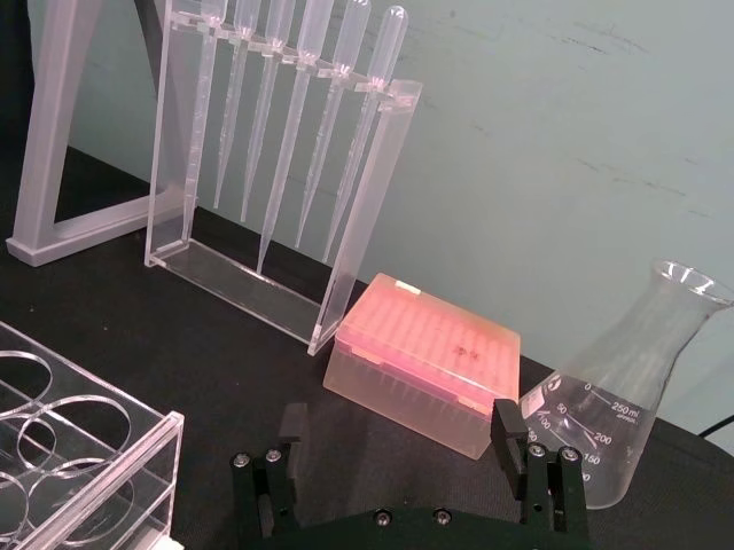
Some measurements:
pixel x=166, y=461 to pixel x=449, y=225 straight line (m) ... 0.58
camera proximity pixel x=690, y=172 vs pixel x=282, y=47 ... pixel x=282, y=47
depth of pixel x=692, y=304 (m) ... 0.23
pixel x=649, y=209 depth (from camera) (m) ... 0.60
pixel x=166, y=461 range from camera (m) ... 0.16
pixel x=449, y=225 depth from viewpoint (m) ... 0.69
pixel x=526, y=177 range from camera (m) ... 0.63
